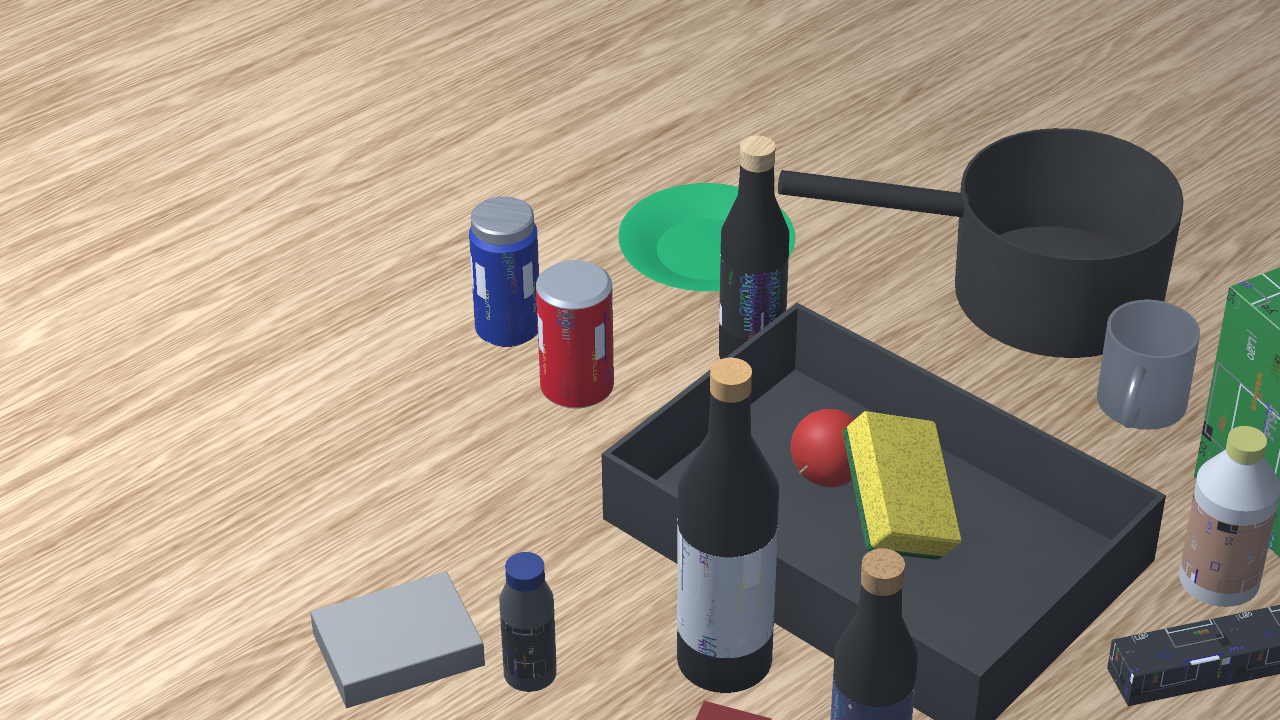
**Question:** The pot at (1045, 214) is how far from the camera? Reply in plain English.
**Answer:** The pot at (1045, 214) lies at roughly 242 centimetres from the camera.

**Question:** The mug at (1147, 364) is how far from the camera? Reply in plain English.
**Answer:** The mug at (1147, 364) lies at roughly 217 centimetres from the camera.

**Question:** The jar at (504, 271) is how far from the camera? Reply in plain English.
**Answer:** The jar at (504, 271) lies at roughly 224 centimetres from the camera.

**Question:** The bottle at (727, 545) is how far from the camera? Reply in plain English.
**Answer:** The bottle at (727, 545) lies at roughly 188 centimetres from the camera.

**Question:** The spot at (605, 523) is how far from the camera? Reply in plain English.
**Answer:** The spot at (605, 523) lies at roughly 213 centimetres from the camera.

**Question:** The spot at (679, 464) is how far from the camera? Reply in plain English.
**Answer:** The spot at (679, 464) lies at roughly 218 centimetres from the camera.

